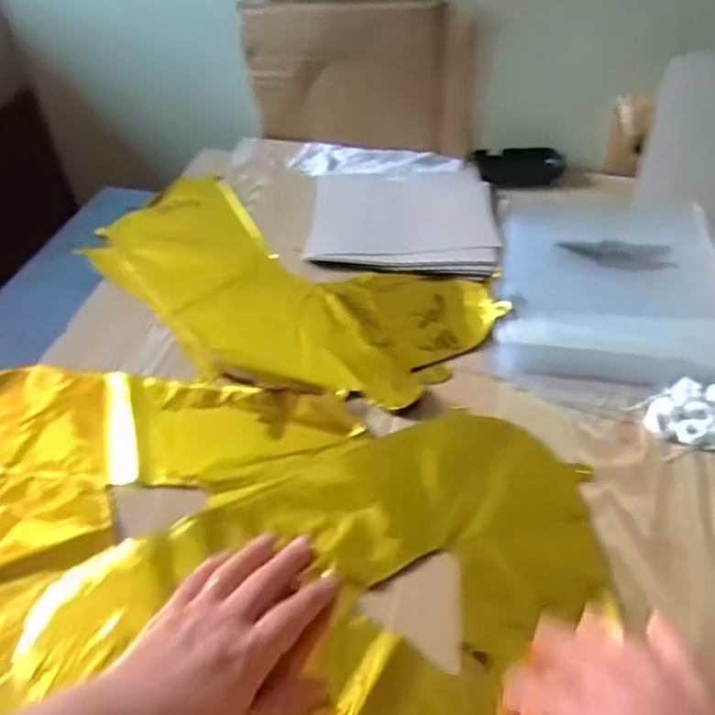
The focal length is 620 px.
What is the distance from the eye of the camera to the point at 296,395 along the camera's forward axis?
1.685ft

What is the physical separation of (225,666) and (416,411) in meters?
0.25

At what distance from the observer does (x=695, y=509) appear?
442 millimetres

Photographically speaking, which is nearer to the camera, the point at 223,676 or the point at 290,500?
the point at 223,676

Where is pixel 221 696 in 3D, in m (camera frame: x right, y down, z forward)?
(-0.069, 0.171, 0.314)

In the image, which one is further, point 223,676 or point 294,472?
point 294,472

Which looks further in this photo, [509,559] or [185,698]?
[509,559]

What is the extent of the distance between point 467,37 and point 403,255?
11.71 inches

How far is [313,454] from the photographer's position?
0.48 meters

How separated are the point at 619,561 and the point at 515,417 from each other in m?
0.13

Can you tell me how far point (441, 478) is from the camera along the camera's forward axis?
461mm

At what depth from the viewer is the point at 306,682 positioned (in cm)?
35.5

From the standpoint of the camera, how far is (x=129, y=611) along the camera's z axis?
39.8cm

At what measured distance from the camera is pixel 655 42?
27.93 inches

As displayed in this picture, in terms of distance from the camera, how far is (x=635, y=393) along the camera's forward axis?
522 mm

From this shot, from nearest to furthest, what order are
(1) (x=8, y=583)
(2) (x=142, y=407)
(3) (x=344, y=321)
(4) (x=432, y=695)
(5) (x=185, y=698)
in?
(5) (x=185, y=698) → (4) (x=432, y=695) → (1) (x=8, y=583) → (2) (x=142, y=407) → (3) (x=344, y=321)

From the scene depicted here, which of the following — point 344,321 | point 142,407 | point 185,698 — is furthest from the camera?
point 344,321

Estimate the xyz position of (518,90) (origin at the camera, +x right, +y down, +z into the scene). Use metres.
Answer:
(0.199, -0.331, 0.772)

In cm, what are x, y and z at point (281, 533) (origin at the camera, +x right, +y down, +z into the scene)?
(-5.2, 12.0, 42.6)

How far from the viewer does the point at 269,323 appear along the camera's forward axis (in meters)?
0.59

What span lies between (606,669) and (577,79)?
2.203ft

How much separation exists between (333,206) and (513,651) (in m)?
0.51

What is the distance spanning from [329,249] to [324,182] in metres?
0.13
